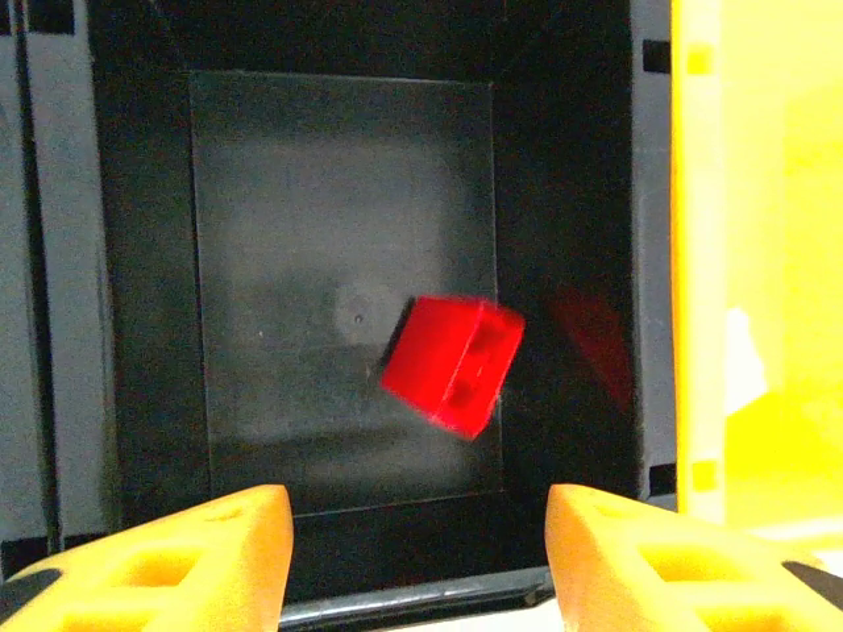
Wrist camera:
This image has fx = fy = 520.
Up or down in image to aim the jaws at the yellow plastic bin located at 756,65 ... up
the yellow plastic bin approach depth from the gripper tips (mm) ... 143
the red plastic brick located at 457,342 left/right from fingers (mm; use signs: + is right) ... +11
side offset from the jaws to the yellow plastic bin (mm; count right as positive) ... +126
